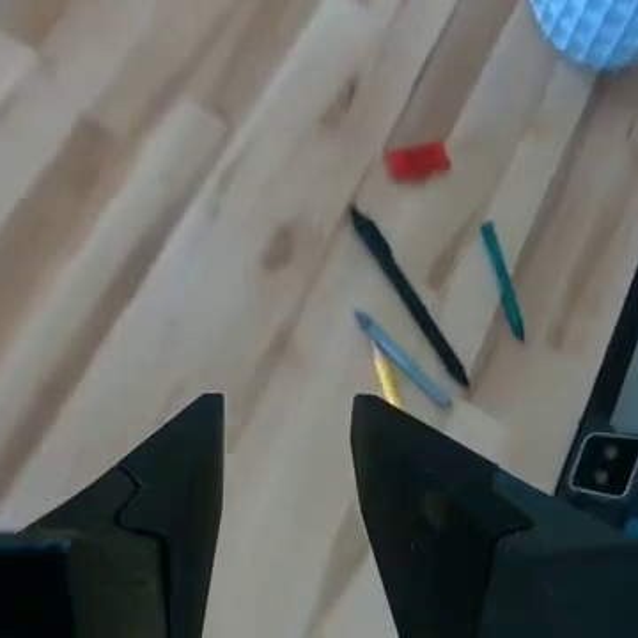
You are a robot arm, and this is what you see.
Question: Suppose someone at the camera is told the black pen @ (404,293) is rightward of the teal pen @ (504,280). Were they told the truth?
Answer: no

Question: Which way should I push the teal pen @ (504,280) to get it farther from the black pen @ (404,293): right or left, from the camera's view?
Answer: right

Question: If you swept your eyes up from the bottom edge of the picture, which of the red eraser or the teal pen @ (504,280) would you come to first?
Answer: the teal pen

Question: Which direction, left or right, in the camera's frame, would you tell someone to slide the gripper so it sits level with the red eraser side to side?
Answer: right

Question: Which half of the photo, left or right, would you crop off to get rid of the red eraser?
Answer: right

